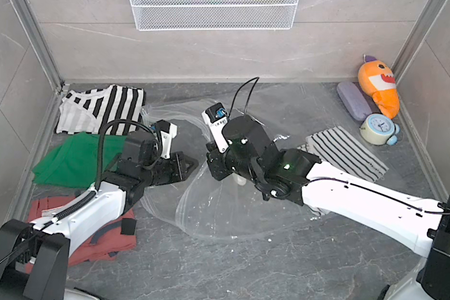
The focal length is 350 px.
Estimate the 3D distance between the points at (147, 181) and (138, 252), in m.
0.236
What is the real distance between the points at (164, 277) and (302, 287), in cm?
32.2
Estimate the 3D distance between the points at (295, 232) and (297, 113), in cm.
39.0
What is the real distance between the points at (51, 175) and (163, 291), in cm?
44.2
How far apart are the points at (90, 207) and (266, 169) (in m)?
0.291
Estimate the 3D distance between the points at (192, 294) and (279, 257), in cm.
22.5
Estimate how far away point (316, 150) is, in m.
1.040
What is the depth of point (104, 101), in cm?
116.4
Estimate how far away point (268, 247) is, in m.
0.867
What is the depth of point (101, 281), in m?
0.821
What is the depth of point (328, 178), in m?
0.529
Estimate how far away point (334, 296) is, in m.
0.799
